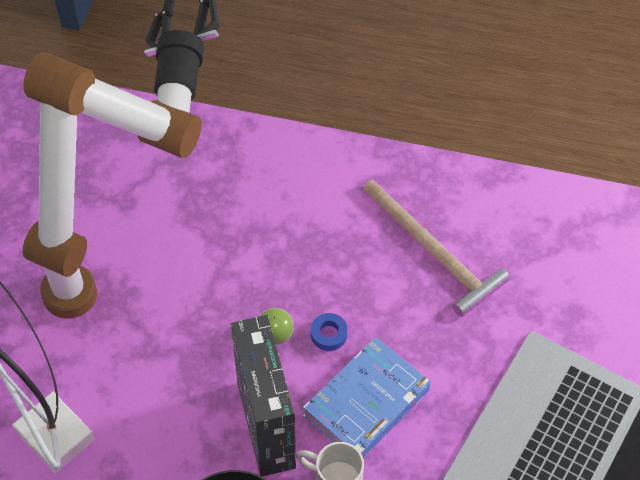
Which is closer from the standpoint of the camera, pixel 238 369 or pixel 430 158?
pixel 238 369

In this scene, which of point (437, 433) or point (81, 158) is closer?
point (437, 433)

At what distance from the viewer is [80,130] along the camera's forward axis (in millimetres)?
2319

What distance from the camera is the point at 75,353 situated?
2.071 meters

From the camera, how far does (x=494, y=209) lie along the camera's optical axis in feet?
7.321

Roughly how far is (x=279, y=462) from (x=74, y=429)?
327 millimetres

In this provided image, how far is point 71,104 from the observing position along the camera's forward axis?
177.6 cm

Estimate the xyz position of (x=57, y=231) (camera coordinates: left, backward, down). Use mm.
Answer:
(408, -1943, -13)

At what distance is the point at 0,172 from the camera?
2.266 metres

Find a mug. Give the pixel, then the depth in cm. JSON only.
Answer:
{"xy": [335, 462], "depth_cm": 196.7}

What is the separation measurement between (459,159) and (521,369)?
440 millimetres

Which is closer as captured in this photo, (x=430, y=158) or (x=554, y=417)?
(x=554, y=417)

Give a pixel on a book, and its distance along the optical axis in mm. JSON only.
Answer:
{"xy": [367, 397], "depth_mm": 1996}

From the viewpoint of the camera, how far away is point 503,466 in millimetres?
1957

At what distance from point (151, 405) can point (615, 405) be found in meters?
0.749

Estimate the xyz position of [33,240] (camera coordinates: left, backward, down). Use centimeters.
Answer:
(45.2, -197.0, 0.1)

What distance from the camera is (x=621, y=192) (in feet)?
7.393

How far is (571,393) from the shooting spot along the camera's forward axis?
6.642 ft

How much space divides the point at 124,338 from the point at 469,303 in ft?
1.905
